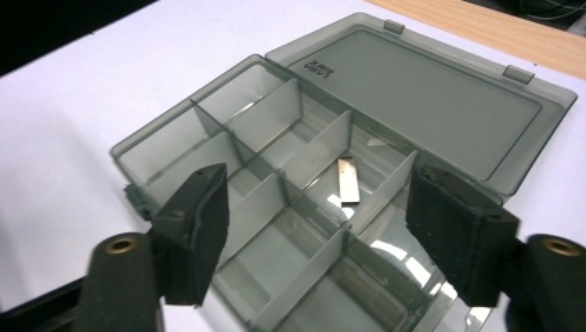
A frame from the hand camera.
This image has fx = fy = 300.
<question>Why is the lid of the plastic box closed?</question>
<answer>The lid isn't closed; it is folded open, away from the compartments.</answer>
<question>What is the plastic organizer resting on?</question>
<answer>A white tabletop</answer>
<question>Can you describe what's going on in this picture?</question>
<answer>A see-through grey plastic box with several compartments sits open on a white surface, with a small shiny flat piece in one of its sections. Two black gripper fingers reach in from the left and right edges. A strip of wood-coloured surface shows in the upper right, and the upper left corner is dark.</answer>
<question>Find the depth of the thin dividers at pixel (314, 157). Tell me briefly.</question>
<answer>The depth is 19.2cm.</answer>
